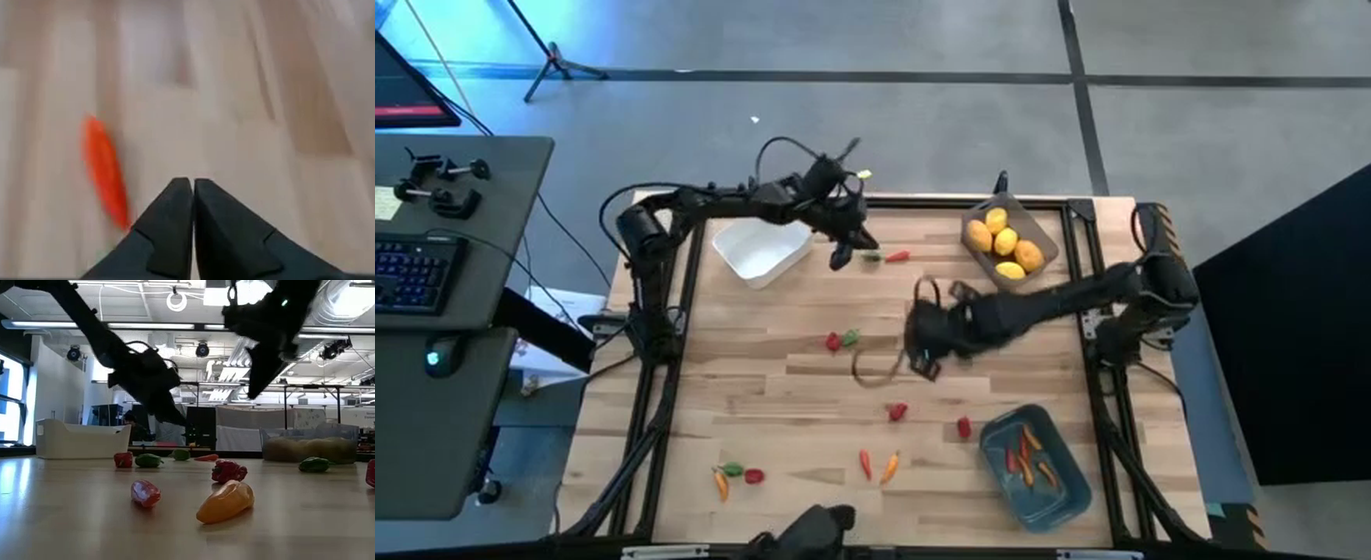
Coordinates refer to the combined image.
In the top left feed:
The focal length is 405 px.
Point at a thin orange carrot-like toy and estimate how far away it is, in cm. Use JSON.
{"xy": [107, 172], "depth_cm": 18.9}
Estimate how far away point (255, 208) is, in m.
0.201
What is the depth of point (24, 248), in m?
0.173
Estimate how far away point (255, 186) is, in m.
0.207
